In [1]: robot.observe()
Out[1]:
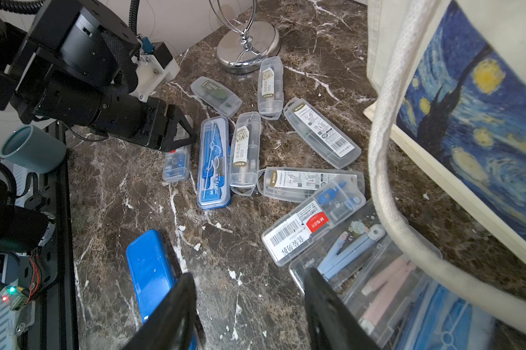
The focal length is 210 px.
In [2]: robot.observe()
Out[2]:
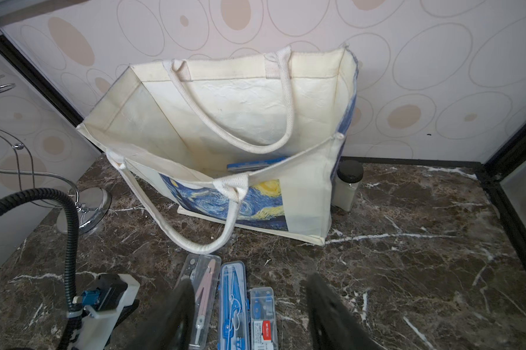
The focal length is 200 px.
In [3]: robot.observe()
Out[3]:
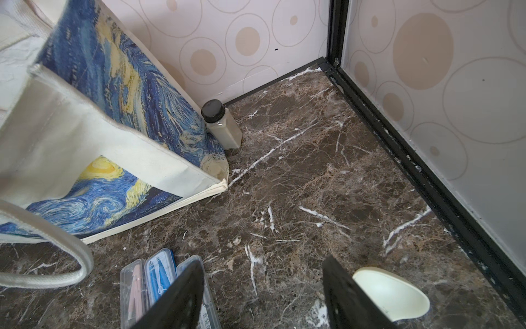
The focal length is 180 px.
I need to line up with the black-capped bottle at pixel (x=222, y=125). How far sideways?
Should be 7.6 centimetres to the left.
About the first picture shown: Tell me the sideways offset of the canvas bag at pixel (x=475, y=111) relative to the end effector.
16.4 centimetres to the right, roughly.
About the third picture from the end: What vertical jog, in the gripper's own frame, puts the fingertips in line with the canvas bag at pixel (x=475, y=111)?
5.0 centimetres up in the wrist view.
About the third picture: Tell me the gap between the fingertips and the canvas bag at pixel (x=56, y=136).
approx 19.2 centimetres
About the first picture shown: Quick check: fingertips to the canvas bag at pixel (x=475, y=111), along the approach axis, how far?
Roughly 9.0 centimetres.
